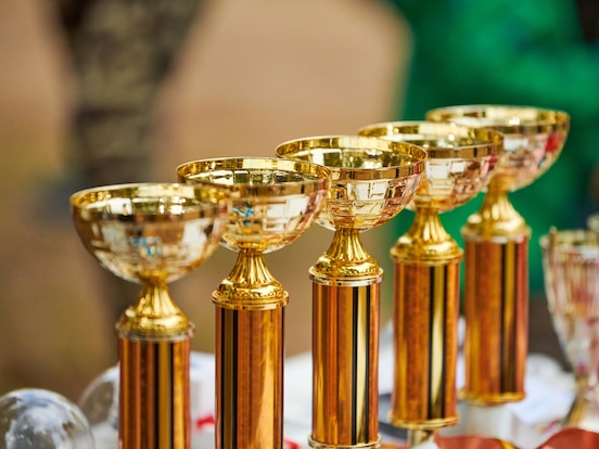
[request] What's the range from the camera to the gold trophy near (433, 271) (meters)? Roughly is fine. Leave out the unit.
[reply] 1.33
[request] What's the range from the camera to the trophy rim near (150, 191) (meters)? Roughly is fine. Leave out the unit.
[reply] 1.12
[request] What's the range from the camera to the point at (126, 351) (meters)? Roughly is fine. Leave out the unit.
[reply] 1.12
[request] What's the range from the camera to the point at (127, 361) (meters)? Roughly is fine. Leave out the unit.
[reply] 1.12
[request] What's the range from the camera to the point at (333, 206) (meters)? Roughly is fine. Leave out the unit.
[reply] 1.19
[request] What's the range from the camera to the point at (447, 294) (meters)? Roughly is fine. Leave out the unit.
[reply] 1.34
